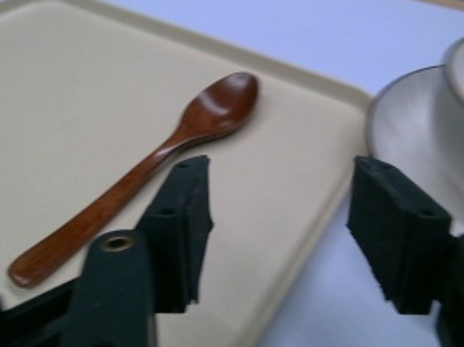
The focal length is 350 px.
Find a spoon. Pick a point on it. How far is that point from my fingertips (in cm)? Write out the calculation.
Where the fingertips would meet: at (277, 191), depth ≈ 11.2 cm
Spoon: at (219, 110), depth ≈ 22.3 cm
Ahead = object depth - fingertip depth = 22.3 - 11.2 = 11.1 cm
Right of the fingertips ≈ -2.8 cm
Down from the fingertips ≈ -4.5 cm
Total distance = sqrt(ahead^2 + right^2 + down^2) = sqrt(11.1^2 + (-2.8)^2 + (-4.5)^2) = 12.3 cm
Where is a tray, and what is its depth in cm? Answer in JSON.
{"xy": [57, 79], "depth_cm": 27.2}
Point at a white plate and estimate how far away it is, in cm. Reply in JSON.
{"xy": [400, 129], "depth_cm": 21.3}
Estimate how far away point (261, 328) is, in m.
0.141
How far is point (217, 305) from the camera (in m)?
0.153
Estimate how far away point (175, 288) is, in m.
0.077
